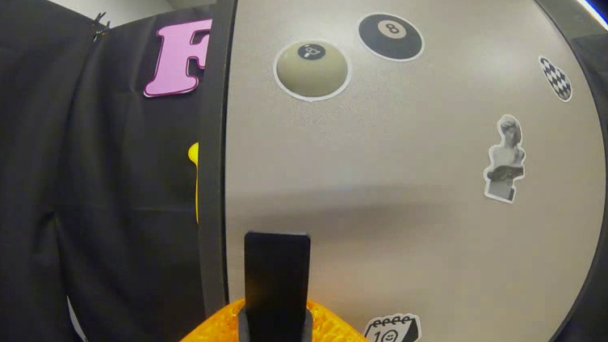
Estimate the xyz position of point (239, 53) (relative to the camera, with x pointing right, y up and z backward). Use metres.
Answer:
(-0.038, 0.084, -0.144)

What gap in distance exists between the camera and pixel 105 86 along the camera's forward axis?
1.691 ft

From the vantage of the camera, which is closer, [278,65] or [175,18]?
[278,65]

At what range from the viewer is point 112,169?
48.9cm

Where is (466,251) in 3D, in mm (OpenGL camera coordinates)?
(106, -54, -135)

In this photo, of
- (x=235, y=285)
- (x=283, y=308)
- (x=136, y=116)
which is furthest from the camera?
(x=136, y=116)

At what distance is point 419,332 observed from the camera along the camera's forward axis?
131mm

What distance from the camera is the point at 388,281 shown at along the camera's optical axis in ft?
0.441

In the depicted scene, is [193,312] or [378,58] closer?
[378,58]

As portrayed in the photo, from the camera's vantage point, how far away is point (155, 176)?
0.508 metres

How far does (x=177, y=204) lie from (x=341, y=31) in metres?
0.518

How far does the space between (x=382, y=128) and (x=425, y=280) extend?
10.7 cm

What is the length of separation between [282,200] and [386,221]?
0.060 m

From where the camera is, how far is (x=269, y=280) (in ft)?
0.338

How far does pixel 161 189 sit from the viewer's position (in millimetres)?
510

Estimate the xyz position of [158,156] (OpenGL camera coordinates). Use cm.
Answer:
(-32.2, 4.3, -51.2)

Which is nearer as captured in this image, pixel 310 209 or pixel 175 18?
pixel 310 209

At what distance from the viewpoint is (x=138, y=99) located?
1.671ft

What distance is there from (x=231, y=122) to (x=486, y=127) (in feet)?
0.536

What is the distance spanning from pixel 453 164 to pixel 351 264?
91mm

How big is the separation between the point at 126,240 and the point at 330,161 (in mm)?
581

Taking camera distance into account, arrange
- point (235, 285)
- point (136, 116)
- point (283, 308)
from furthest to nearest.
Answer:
point (136, 116) > point (235, 285) > point (283, 308)

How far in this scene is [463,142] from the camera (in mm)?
139
